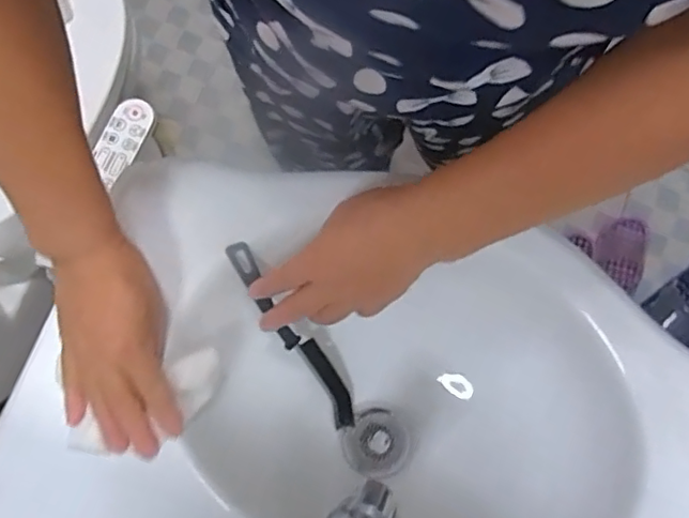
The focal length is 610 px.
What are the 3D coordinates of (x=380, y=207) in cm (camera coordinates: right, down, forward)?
(2.4, -3.5, 41.1)

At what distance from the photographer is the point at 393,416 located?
22.57 inches

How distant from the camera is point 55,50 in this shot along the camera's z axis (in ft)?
1.173

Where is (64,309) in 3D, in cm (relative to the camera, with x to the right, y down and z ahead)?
(-20.3, 3.7, 44.5)

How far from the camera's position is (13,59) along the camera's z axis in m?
0.325

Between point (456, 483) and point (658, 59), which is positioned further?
point (456, 483)

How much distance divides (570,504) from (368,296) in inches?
9.30

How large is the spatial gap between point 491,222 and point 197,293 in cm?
25.8

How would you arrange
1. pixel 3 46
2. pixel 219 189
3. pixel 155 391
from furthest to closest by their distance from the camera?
pixel 219 189 > pixel 155 391 > pixel 3 46

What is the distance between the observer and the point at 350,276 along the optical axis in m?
0.435

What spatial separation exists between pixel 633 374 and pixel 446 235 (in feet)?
0.729

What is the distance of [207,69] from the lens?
1348 millimetres

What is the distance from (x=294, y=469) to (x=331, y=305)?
0.172 m

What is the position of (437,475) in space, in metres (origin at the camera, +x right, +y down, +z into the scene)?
(0.082, 0.192, 0.543)

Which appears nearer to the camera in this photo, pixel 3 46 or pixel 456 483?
pixel 3 46

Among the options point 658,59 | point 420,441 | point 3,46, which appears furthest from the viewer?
point 420,441

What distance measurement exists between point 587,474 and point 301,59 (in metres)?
0.391

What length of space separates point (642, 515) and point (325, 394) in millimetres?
279

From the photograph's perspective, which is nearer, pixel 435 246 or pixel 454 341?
pixel 435 246

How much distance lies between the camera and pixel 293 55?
0.439 meters

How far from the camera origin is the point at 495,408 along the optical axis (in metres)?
0.533

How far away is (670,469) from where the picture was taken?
0.473 meters

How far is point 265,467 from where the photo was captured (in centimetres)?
52.7
